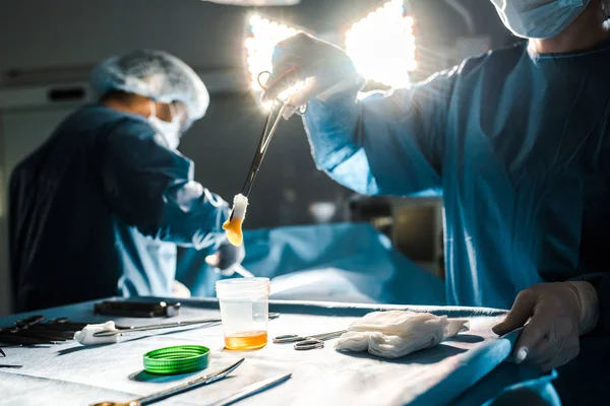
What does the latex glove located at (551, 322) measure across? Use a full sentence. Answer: The width across the latex glove located at (551, 322) works out to 10.3 cm.
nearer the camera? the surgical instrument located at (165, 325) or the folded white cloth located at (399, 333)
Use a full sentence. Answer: The nearer to the camera, of the surgical instrument located at (165, 325) and the folded white cloth located at (399, 333), is the folded white cloth.
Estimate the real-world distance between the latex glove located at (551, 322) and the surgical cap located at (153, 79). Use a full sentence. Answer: Measured point to point, the latex glove located at (551, 322) and the surgical cap located at (153, 79) are 126.0 cm apart.
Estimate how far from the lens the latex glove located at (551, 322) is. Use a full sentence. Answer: Measured from the camera, the latex glove located at (551, 322) is 105.6 cm away.
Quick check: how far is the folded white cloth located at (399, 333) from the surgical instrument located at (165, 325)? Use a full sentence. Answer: The actual distance between the folded white cloth located at (399, 333) and the surgical instrument located at (165, 325) is close to 37.9 cm.
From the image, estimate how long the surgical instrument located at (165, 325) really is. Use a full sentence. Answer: Taking its longest dimension, the surgical instrument located at (165, 325) measures about 24.6 cm.
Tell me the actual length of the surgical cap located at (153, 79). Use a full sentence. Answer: Judging from the image, the surgical cap located at (153, 79) is about 27.2 cm long.
